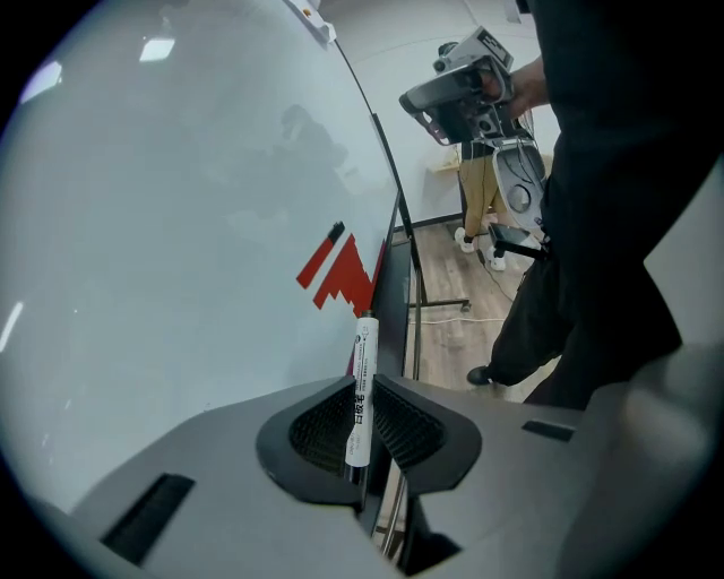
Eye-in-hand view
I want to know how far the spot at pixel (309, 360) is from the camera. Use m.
0.109
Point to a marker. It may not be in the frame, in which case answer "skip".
(363, 389)
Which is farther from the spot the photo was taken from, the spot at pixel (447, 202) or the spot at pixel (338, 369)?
spot at pixel (447, 202)
